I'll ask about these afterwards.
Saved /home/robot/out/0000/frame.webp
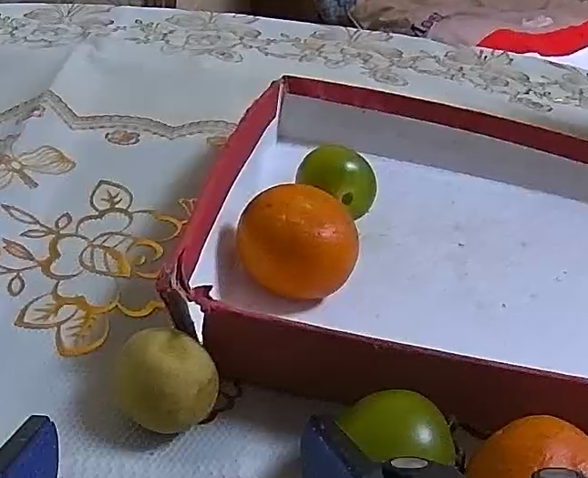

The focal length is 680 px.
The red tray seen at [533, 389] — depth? 7.3 inches
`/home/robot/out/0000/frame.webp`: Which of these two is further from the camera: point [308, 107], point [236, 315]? point [308, 107]
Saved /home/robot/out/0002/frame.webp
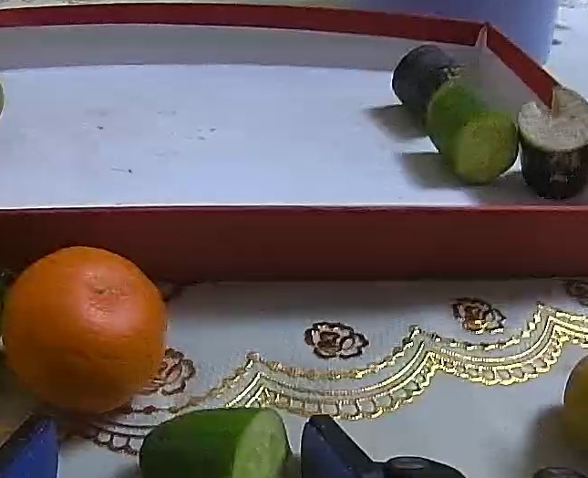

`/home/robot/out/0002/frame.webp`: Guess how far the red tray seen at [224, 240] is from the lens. 8.0 inches
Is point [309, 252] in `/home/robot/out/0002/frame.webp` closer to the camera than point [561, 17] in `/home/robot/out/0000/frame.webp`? yes
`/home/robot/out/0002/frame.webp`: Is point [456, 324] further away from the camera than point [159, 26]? no
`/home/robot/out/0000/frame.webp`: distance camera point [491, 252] 11.8 inches
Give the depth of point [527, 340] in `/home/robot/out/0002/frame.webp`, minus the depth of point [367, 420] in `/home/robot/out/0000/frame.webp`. 1.9 inches
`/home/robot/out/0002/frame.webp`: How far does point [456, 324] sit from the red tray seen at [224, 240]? 3.1 inches
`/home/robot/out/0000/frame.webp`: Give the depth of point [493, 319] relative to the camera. 10.1 inches
